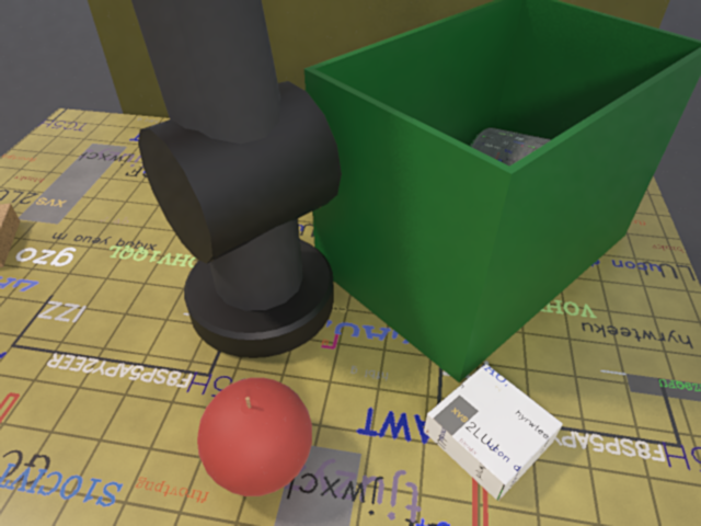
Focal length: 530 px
Question: Give me the range from the camera to the box located at 492,430. Measure in cm.
Answer: Roughly 40.7 cm.

Question: Find the depth of the spot at 564,110. Measure in cm.
Answer: Estimated at 59.5 cm.

Question: I need the actual distance from the spot at 45,109 to the box located at 492,430, not the on-screen one. Measure in cm.
Answer: They're about 240.2 cm apart.

Question: Seen from the camera, which is farther off, the spot at 76,379 or the spot at 409,489?
Answer: The spot at 76,379 is further.

Question: Would the spot at 45,109 be farther from the viewpoint than the spot at 197,196? True or false?
Answer: True

Question: Check whether the distance from the camera to the spot at 382,321 is below 30 cm. True or false?
Answer: False

